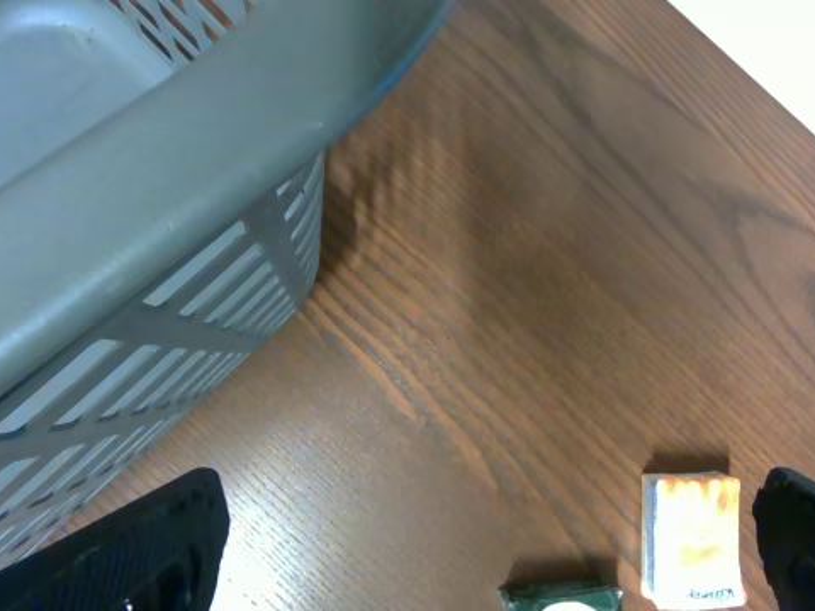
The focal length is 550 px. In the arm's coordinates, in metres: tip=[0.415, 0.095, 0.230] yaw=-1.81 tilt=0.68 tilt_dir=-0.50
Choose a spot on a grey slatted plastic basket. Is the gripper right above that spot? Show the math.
Grey slatted plastic basket: at (133, 160)
Going straight down, the gripper lands at: (399, 440)
Gap right in the picture ≈ -0.056 m
Gap up in the picture ≈ 0.051 m
Picture right, in the arm's axes = (cos(yaw), sin(yaw)) = (cos(-1.81), sin(-1.81)) = (-0.237, -0.972)
Picture up, in the arm's axes = (-sin(yaw), cos(yaw)) = (0.972, -0.237)
Move = gap right * picture right + gap up * picture up = -0.056 * (-0.237, -0.972) + 0.051 * (0.972, -0.237) = (0.063, 0.042) m
Goal = tip + move = (0.415, 0.095) + (0.063, 0.042) = (0.478, 0.137) m
Length of the move = sqrt(0.063^2 + 0.042^2) = 0.076 m
Lined up (within 0.02 m)? 0.076 >= 0.02, so no
